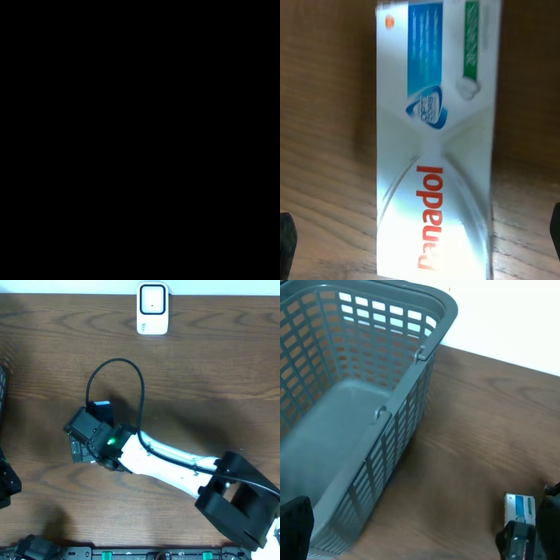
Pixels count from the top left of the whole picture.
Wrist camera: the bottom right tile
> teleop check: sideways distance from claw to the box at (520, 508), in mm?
Probably 172 millimeters right.
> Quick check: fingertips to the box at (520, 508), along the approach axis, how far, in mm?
263 millimeters from the fingertips.
